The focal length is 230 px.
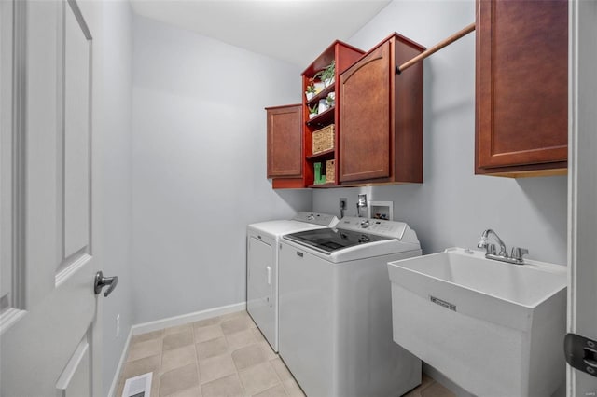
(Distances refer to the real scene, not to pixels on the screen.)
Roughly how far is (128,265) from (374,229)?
6.72 ft

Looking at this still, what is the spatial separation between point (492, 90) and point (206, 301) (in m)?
2.73

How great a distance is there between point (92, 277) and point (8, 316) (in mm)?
445

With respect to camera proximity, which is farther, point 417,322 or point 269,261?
point 269,261

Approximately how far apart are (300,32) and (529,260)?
2543 millimetres

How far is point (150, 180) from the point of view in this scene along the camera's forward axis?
2.17m

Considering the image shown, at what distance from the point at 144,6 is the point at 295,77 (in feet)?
5.15

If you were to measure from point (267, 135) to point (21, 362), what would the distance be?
2.47 meters

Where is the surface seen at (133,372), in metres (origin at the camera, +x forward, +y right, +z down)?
(1.67, -1.19, 1.25)

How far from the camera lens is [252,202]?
2.64 metres

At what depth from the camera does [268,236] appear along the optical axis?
2.00m

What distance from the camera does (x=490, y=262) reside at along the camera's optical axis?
1184 millimetres

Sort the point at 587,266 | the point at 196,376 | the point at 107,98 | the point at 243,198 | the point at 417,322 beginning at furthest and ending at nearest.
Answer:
1. the point at 243,198
2. the point at 196,376
3. the point at 107,98
4. the point at 417,322
5. the point at 587,266

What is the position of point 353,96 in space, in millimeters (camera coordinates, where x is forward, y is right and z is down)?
(1733, 407, -762)

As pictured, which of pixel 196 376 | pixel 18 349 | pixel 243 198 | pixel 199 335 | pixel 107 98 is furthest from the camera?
pixel 243 198

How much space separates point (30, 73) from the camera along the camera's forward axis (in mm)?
394

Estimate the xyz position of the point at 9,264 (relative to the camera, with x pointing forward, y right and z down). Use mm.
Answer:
(342, -425, 97)

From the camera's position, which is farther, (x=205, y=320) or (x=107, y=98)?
(x=205, y=320)

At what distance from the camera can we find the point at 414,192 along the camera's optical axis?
1715mm

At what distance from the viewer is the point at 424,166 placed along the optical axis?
165cm

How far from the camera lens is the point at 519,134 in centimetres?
90

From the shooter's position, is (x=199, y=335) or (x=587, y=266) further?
(x=199, y=335)

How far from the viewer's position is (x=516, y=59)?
90 cm
